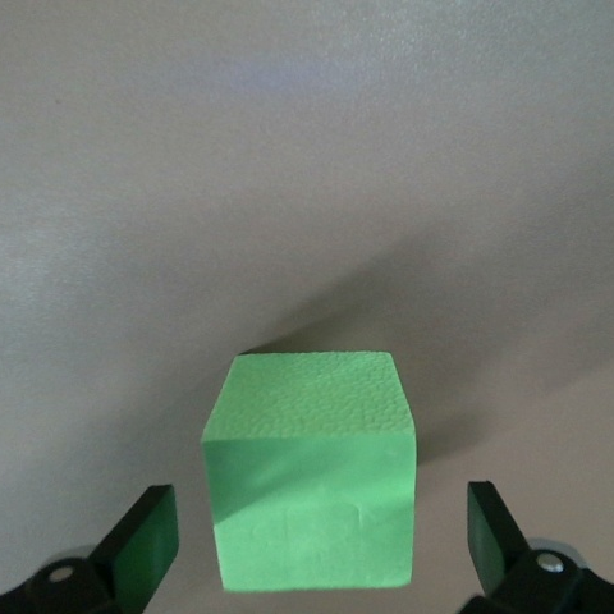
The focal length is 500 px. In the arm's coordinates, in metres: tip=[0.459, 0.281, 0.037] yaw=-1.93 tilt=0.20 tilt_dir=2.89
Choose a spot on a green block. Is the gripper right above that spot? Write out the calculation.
Green block: at (311, 471)
Going straight down, the gripper lands at: (323, 489)
Gap right in the image ~ -0.002 m
Gap up in the image ~ 0.024 m
Image right, in the arm's axes = (cos(yaw), sin(yaw)) = (cos(-1.93), sin(-1.93)) = (-0.352, -0.936)
Image up, in the arm's axes = (-sin(yaw), cos(yaw)) = (0.936, -0.352)
Move = gap right * image right + gap up * image up = -0.002 * (-0.352, -0.936) + 0.024 * (0.936, -0.352) = (0.023, -0.007) m
Target = tip + move = (0.459, 0.281) + (0.023, -0.007) = (0.482, 0.274) m
Distance to move = sqrt(0.023**2 + (-0.007)**2) = 0.024 m
Lined up (within 0.02 m)? 0.024 >= 0.02, so no
